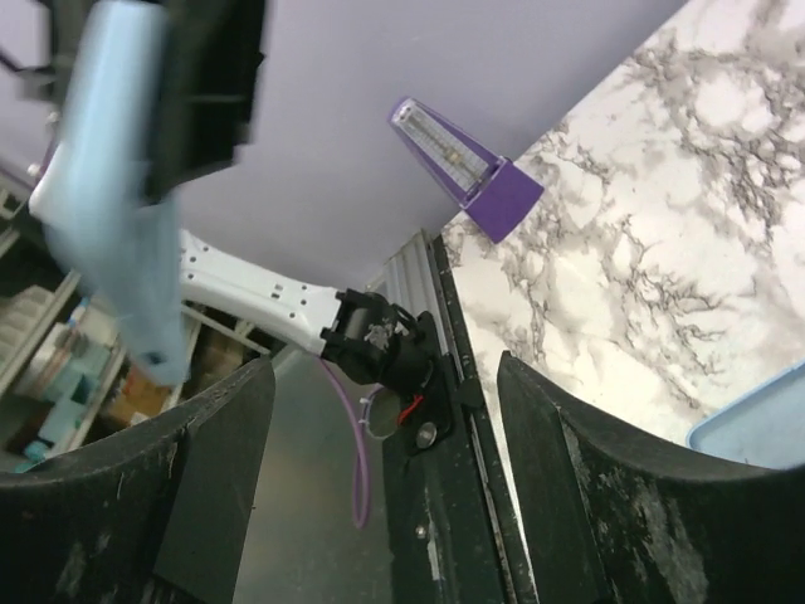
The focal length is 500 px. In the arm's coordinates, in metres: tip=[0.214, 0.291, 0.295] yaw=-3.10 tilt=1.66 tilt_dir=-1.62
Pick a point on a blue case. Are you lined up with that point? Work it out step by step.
Blue case: at (759, 430)
Where the gripper would land if lowered straight down: (385, 370)
Offset right in the picture ~ 0.054 m
Offset up in the picture ~ 0.077 m (measured parallel to the ground, though from here the point appears below the landing spot)
Picture right, in the arm's axes = (cos(yaw), sin(yaw)) = (cos(-3.10), sin(-3.10)) = (-0.999, -0.042)
Picture up, in the arm's axes = (-sin(yaw), cos(yaw)) = (0.042, -0.999)
Move = offset right * picture right + offset up * picture up = 0.054 * (-0.999, -0.042) + 0.077 * (0.042, -0.999) = (-0.051, -0.079) m
Target = tip + move = (0.214, 0.291) + (-0.051, -0.079) = (0.163, 0.212) m
Length of the move = sqrt((-0.051)**2 + (-0.079)**2) = 0.094 m
Lined up (within 0.02 m)? 0.094 >= 0.02, so no
